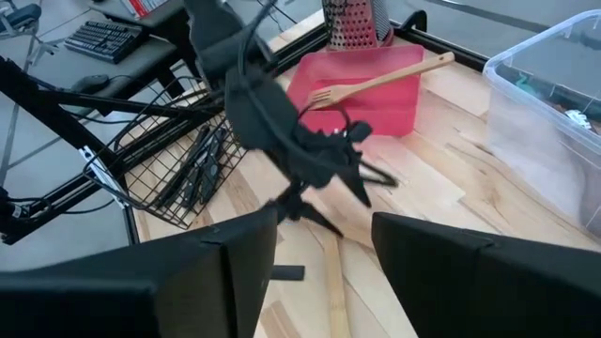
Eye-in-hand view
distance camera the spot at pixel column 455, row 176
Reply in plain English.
The distance from the camera to the spot at pixel column 455, row 176 is 47.5 centimeters.
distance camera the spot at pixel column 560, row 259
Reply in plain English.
The distance from the camera to the spot at pixel column 560, row 259 is 5.2 centimeters.
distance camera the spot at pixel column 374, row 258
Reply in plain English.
The distance from the camera to the spot at pixel column 374, row 258 is 43.5 centimeters.
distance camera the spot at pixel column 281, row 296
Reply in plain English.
The distance from the camera to the spot at pixel column 281, row 296 is 44.0 centimeters.
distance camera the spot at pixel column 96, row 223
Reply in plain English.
The distance from the camera to the spot at pixel column 96, row 223 is 197.2 centimeters.
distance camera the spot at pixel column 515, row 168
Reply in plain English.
The distance from the camera to the spot at pixel column 515, row 168 is 45.4 centimeters.
